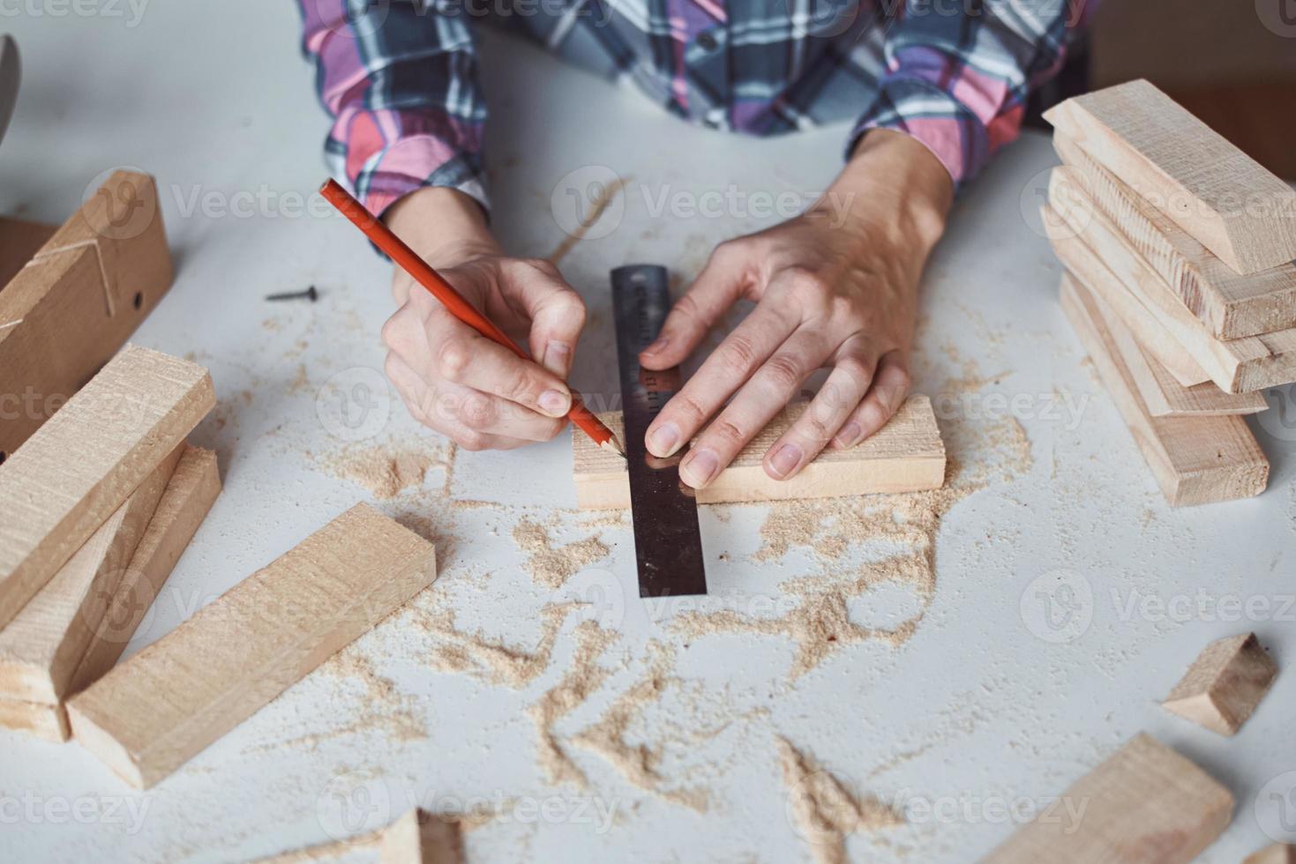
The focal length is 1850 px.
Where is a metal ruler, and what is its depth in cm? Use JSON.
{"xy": [651, 472], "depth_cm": 78.8}
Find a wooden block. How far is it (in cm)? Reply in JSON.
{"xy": [820, 477], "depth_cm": 78.9}
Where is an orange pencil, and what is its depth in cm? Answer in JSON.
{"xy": [450, 297], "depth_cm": 77.0}
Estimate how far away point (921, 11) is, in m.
0.947
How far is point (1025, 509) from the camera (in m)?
0.785
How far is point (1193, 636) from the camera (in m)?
0.734
